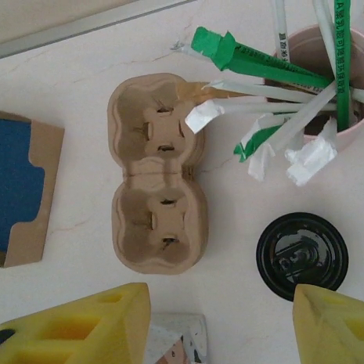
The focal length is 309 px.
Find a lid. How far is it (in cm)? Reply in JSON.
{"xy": [303, 255], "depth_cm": 32.4}
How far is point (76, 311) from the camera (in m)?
0.072
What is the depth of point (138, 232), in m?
0.359
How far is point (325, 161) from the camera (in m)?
0.160
